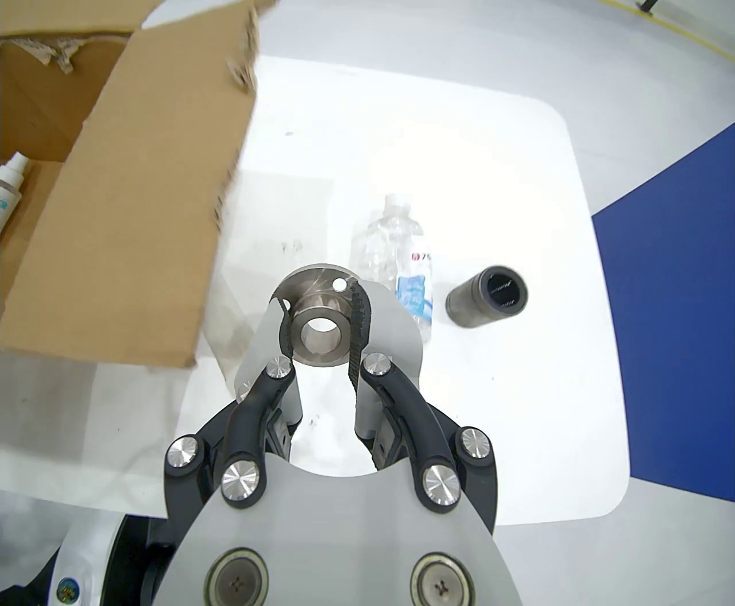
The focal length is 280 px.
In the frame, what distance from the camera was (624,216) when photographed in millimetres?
589

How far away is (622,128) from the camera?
54.84 inches

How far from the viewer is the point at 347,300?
0.377 feet

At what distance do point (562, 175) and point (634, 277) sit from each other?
0.388 meters

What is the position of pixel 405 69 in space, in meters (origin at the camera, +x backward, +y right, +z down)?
(-1.331, 0.305, -1.162)

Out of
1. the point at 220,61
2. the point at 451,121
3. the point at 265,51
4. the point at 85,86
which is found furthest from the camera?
the point at 265,51

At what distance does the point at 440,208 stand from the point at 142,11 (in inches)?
13.20

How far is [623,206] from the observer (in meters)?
0.591

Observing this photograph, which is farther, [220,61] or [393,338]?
[220,61]

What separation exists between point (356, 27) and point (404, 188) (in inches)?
65.40

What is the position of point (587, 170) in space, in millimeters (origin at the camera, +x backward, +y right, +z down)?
(-1285, 1232, -651)

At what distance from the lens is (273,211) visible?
333 mm

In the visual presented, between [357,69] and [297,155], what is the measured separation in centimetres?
19.3

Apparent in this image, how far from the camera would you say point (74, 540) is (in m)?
0.509

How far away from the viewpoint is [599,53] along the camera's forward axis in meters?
1.562

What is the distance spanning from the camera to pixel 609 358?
31.6 centimetres

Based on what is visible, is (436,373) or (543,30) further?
(543,30)

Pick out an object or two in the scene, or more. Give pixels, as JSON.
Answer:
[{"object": "dark cylinder", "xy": [488, 296]}, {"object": "clear water bottle", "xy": [395, 253]}, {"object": "metal flanged sleeve", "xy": [319, 333]}]
